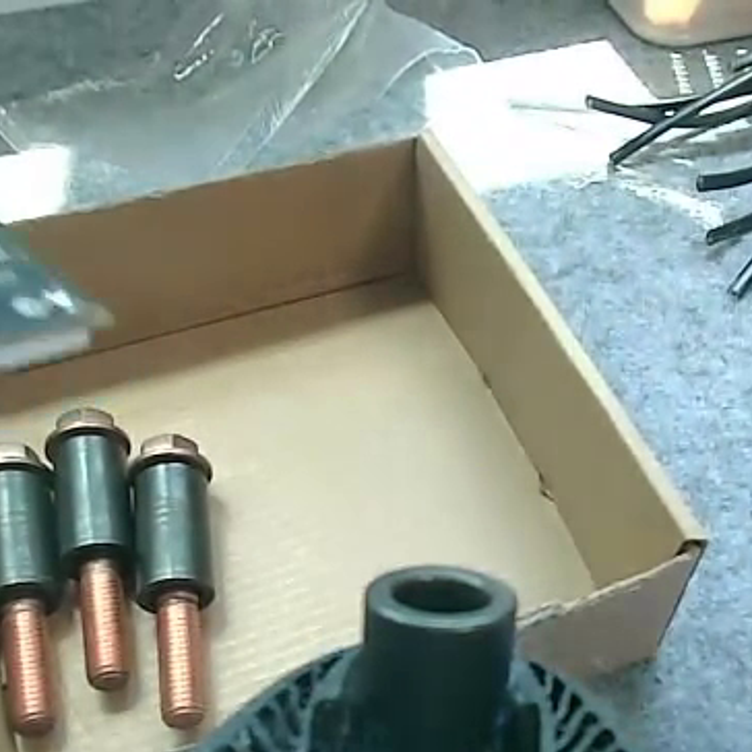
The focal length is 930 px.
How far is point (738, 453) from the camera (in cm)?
26.9
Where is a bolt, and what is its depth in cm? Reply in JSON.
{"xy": [172, 474], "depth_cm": 23.1}
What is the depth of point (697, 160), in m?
0.353
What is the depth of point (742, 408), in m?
0.279
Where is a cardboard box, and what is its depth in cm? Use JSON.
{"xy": [331, 321], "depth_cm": 29.0}
